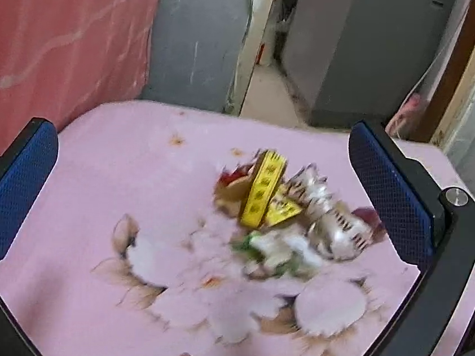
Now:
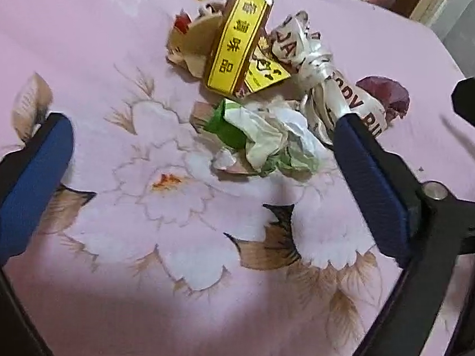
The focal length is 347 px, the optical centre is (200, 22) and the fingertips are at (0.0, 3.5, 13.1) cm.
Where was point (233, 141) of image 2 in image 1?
[256, 256]
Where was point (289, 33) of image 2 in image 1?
[301, 181]
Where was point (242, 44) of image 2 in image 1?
[265, 194]
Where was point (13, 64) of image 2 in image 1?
[106, 204]
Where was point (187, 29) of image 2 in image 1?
[227, 184]
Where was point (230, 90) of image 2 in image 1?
[256, 224]
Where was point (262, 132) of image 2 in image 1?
[275, 251]
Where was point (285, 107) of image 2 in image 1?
[294, 234]
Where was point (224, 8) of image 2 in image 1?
[254, 170]
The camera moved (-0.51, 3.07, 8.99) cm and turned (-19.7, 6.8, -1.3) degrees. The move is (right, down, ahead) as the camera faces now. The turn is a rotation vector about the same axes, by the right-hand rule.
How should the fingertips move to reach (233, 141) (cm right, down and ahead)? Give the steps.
Same point in image 1: (256, 256)
Lens distortion: too large to triangulate
Depth ≈ 13.7 cm
Right of the camera ≈ 1.4 cm
Down from the camera ≈ 4.9 cm
From the fingertips = (right, down, depth) - fingertips = (1.4, 4.9, 13.7) - (0.0, 3.5, 13.1) = (1.4, 1.4, 0.6) cm
Between the fingers? maybe
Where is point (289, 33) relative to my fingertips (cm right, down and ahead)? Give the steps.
Same point in image 1: (301, 181)
Lens distortion: too large to triangulate
Depth ≈ 20.5 cm
Right of the camera ≈ 5.4 cm
Down from the camera ≈ 0.7 cm
From the fingertips = (right, down, depth) - fingertips = (5.4, 0.7, 20.5) - (0.0, 3.5, 13.1) = (5.4, -2.8, 7.4) cm
Between the fingers? no
